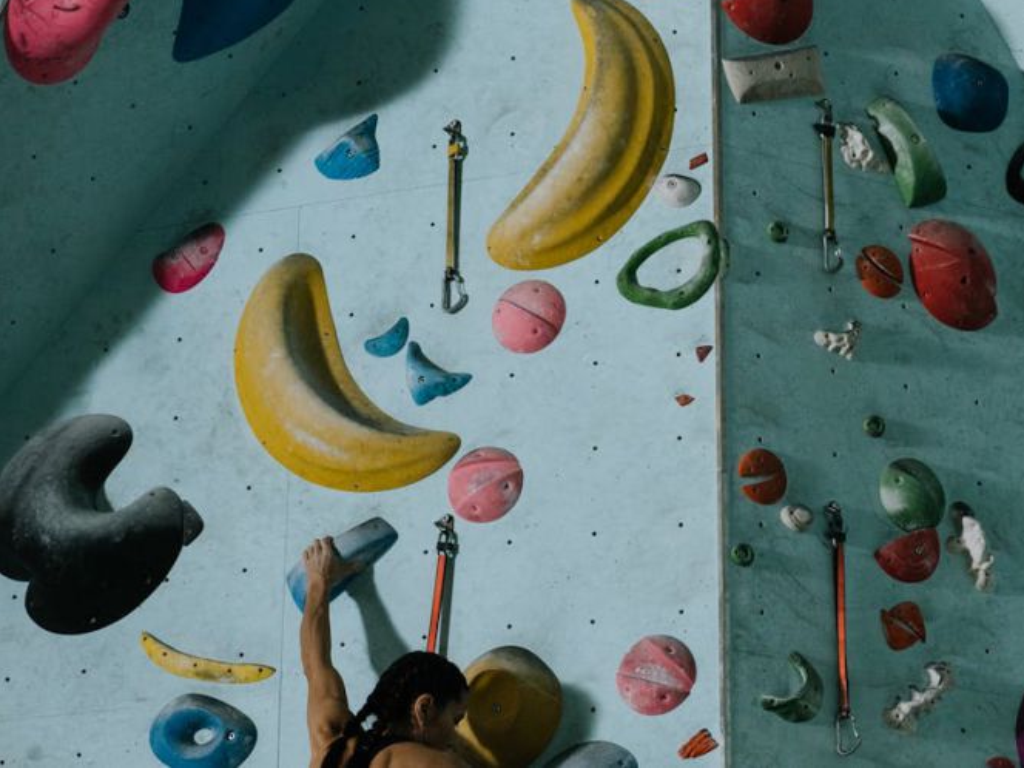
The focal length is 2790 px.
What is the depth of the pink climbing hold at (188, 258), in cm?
768.0
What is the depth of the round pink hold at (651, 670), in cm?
675.0
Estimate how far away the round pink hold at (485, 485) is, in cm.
703.9
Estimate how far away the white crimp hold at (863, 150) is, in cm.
718.8
